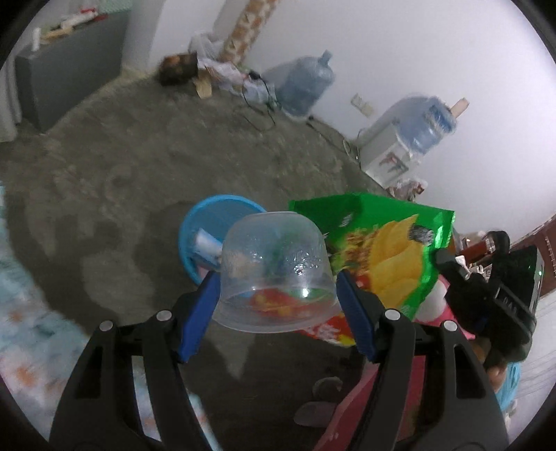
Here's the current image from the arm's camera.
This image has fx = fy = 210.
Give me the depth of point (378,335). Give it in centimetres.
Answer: Roughly 6.8 centimetres.
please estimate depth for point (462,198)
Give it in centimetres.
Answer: Roughly 144.8 centimetres.
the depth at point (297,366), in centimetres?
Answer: Roughly 59.7 centimetres.
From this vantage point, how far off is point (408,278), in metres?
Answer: Roughly 0.148 metres.
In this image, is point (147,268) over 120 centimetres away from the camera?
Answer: No.
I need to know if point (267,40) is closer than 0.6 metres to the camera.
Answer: No.
